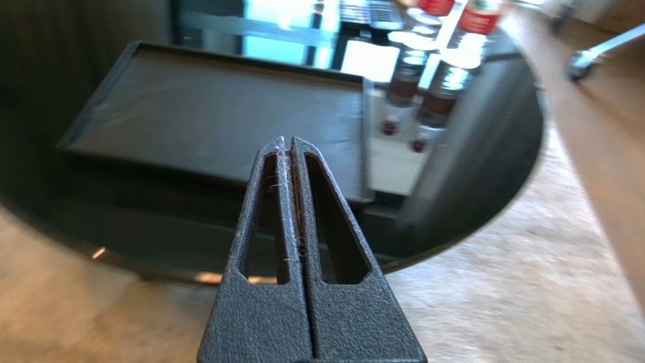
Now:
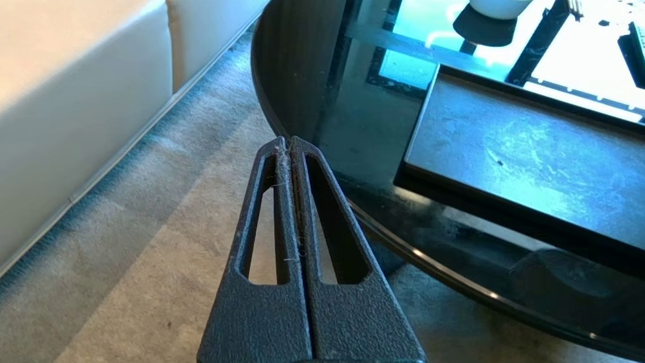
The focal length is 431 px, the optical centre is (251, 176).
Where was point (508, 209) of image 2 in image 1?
[159, 170]
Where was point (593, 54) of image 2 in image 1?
[298, 8]
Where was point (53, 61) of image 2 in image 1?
out of view
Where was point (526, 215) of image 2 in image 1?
[176, 172]
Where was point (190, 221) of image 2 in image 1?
out of view
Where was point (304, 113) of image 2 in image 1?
out of view
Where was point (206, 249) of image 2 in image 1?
out of view
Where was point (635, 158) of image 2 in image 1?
[301, 98]
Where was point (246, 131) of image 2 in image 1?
hidden
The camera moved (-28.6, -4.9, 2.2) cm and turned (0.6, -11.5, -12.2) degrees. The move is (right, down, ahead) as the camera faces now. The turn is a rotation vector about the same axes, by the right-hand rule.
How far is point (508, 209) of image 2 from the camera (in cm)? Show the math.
Same point in image 1: (159, 170)
Lens distortion: small
Corrected for the turn = (159, 170) rotated by (-0.6, 11.5, 12.2) degrees = (249, 165)
Disparity in x = 249 - 508 = -259 px
Pixels from centre = 249 - 251 = -2 px
Depth = (focal length * move right - pixels from centre * move ahead) / disparity = (431 * (-28.6) - (-2) * 2.2) / (-259) = (-12326.6 - (-4.4)) / (-259) = -12322.2 / (-259) = 47.6 cm
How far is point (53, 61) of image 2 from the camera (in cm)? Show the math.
Same point in image 1: out of view, so can't triangulate
Depth ~ 65.8 cm
